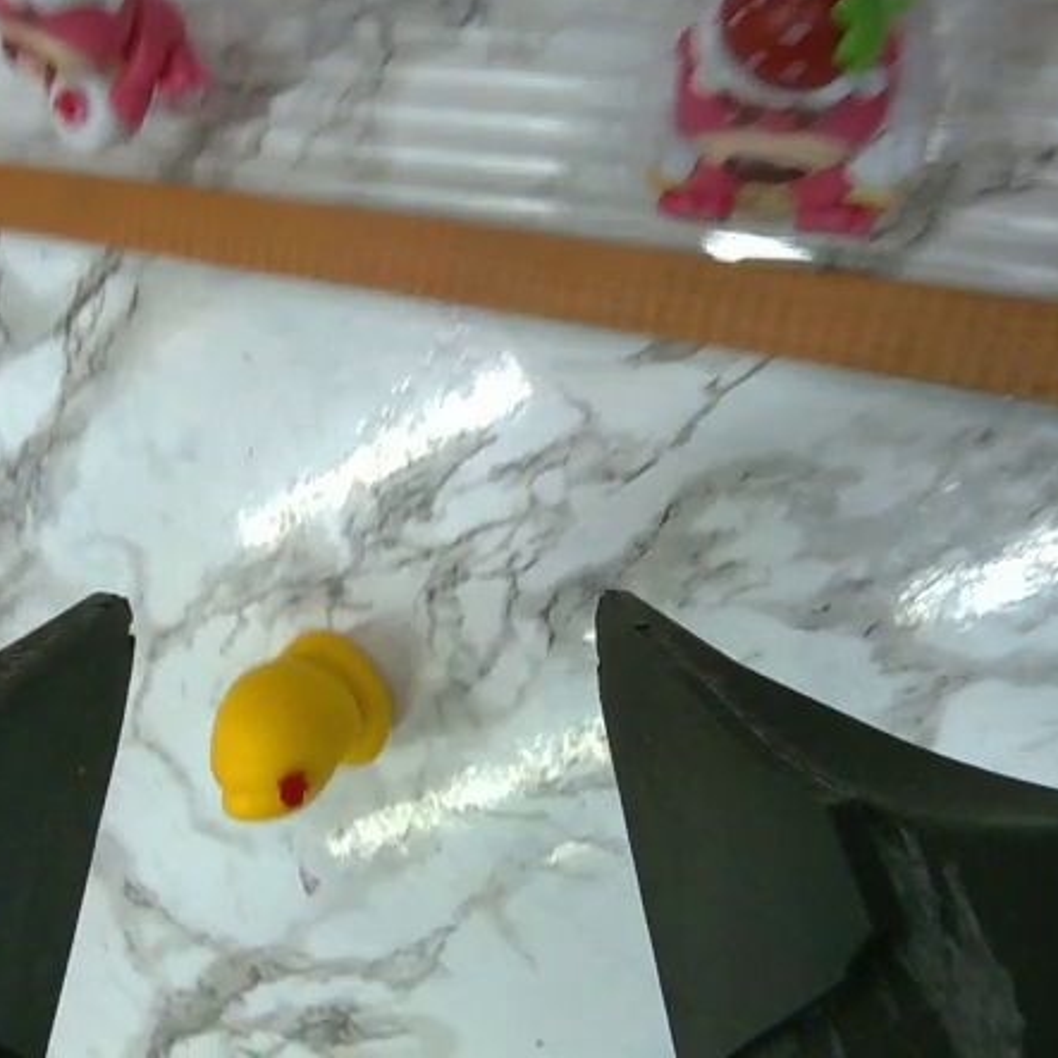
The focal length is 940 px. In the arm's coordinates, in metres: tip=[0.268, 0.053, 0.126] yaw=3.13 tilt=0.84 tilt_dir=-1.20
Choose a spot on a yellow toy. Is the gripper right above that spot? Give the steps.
Yellow toy: pixel (309, 712)
Where the gripper would land: (538, 519)
Gap right in the picture: about -0.048 m
Gap up in the picture: about -0.047 m
Picture right, in the arm's axes = (cos(yaw), sin(yaw)) = (cos(3.13), sin(3.13)) = (-1.000, 0.012)
Picture up, in the arm's axes = (-sin(yaw), cos(yaw)) = (-0.012, -1.000)
Move = gap right * picture right + gap up * picture up = -0.048 * (-1.000, 0.012) + (-0.047) * (-0.012, -1.000) = (0.049, 0.046) m
New position = tip + move = (0.268, 0.053) + (0.049, 0.046) = (0.317, 0.099) m
Length of the move = sqrt(0.049^2 + 0.046^2) = 0.067 m
Lined up (within 0.02 m)? 0.067 >= 0.02, so no
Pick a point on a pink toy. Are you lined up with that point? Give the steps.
Pink toy: pixel (96, 32)
Where the gripper would land: (538, 519)
Gap right in the picture: about -0.088 m
Gap up in the picture: about 0.118 m
Picture right, in the arm's axes = (cos(yaw), sin(yaw)) = (cos(3.13), sin(3.13)) = (-1.000, 0.012)
Picture up, in the arm's axes = (-sin(yaw), cos(yaw)) = (-0.012, -1.000)
Move = gap right * picture right + gap up * picture up = -0.088 * (-1.000, 0.012) + 0.118 * (-0.012, -1.000) = (0.087, -0.119) m
New position = tip + move = (0.268, 0.053) + (0.087, -0.119) = (0.355, -0.066) m
Length of the move = sqrt(0.087^2 + (-0.119)^2) = 0.147 m
Lined up (within 0.02 m)? 0.147 >= 0.02, so no
